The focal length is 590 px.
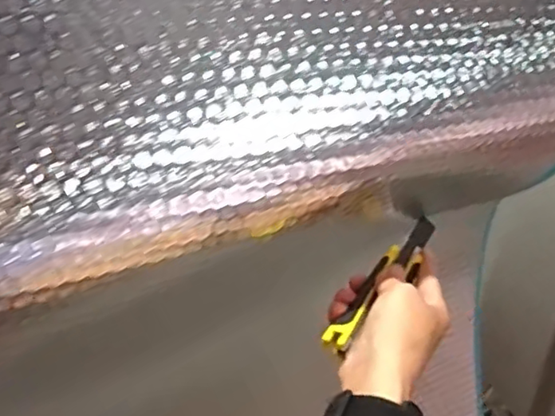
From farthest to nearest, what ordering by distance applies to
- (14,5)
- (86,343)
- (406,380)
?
(86,343) → (406,380) → (14,5)

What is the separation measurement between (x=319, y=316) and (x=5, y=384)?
21.5cm

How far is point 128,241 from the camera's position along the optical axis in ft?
1.14

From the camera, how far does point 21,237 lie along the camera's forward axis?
32.7 cm

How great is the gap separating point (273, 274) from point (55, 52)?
210 millimetres

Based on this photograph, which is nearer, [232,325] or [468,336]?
[232,325]

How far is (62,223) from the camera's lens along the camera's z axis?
13.16 inches

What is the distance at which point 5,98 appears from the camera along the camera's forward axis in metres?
0.32

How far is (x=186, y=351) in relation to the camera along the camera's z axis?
1.368ft

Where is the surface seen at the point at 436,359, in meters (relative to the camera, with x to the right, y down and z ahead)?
(0.183, 0.174, 0.671)

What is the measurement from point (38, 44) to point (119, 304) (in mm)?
183

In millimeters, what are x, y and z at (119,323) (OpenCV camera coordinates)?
(-110, 81, 413)

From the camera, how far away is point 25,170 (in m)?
0.32

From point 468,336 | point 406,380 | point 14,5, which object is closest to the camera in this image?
point 14,5

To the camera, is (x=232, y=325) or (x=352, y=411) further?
(x=232, y=325)

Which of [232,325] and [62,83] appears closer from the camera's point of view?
[62,83]

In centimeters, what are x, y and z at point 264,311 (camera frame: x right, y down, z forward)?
(-1.0, 7.5, 42.9)

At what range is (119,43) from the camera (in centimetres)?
33.5

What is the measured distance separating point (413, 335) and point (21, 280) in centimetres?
24.1

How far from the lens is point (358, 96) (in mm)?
474

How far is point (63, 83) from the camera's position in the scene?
32.8cm

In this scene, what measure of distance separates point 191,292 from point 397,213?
192 mm

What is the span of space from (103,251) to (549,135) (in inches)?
13.78
